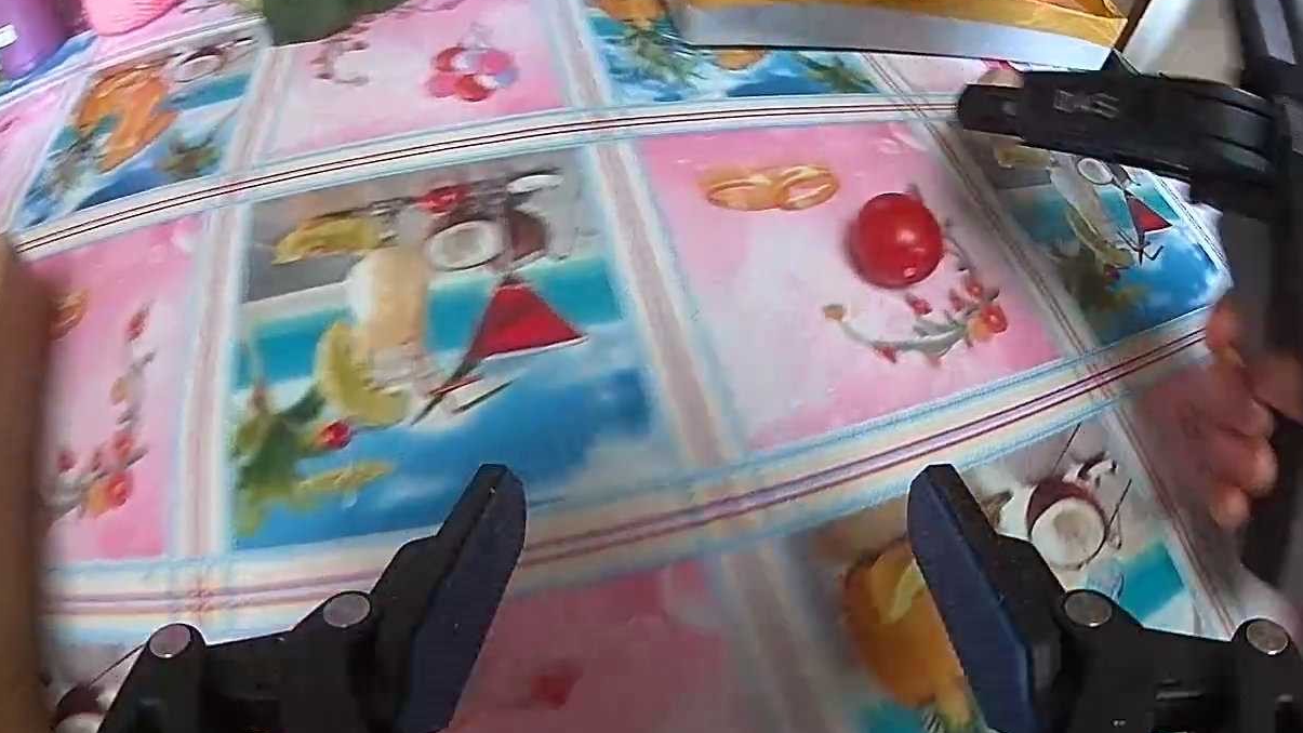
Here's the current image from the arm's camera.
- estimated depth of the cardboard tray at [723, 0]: 26.7 centimeters
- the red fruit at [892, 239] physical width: 3.1 centimeters
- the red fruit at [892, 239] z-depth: 20.5 centimeters
